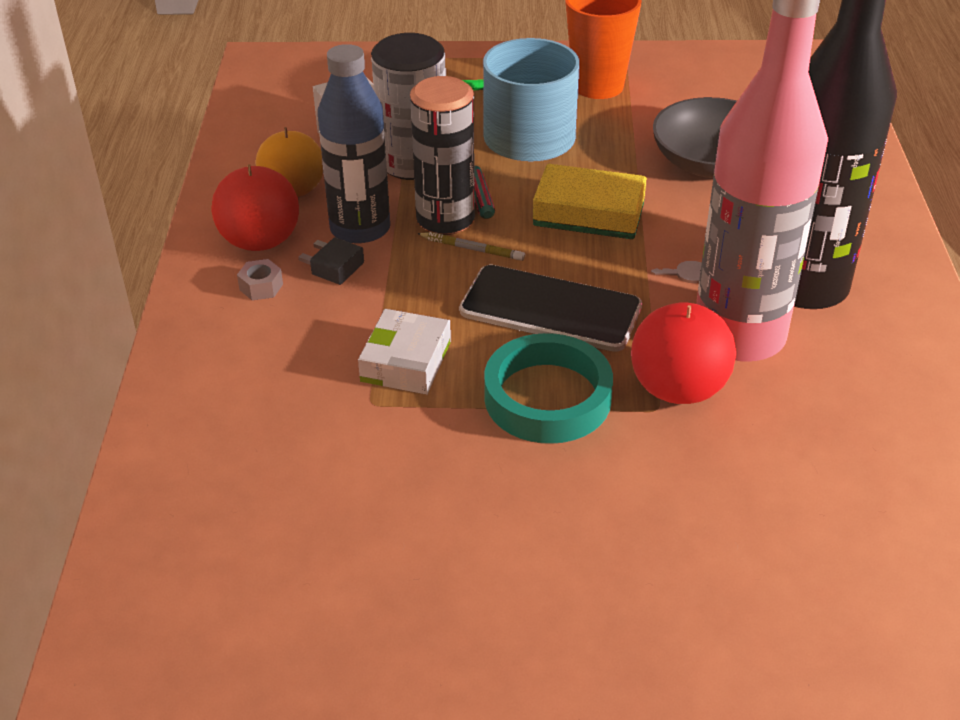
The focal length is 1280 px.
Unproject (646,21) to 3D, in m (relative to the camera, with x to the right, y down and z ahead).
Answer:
(0.386, -0.786, 2.965)

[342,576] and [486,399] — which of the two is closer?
[342,576]

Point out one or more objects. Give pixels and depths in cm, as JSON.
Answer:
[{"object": "phone", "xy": [551, 306], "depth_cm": 105.3}, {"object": "cup", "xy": [602, 43], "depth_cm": 126.1}]

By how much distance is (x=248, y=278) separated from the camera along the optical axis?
3.509 feet

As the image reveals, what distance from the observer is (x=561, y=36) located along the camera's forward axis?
9.563ft

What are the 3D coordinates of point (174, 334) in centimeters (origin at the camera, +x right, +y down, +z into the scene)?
(-24.9, -2.1, 104.3)

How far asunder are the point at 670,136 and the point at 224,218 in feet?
1.441

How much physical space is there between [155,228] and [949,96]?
1.662 m

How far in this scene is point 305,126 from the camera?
4.192ft

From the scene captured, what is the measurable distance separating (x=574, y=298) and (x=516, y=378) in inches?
4.00

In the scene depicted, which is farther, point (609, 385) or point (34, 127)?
point (34, 127)

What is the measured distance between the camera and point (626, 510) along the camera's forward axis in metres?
0.899

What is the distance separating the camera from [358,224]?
1.119 meters

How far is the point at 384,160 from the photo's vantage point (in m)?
1.099

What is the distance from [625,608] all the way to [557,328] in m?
0.273

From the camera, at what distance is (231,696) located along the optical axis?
78.9 cm

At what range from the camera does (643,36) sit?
9.554ft

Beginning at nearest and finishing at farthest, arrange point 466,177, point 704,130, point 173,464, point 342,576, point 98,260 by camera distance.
point 342,576 → point 173,464 → point 466,177 → point 704,130 → point 98,260
